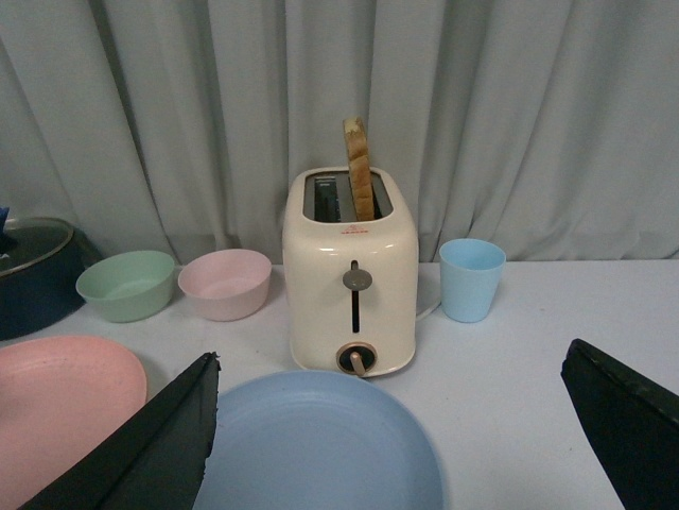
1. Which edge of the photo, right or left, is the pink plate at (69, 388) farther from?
right
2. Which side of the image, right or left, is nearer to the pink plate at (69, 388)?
left
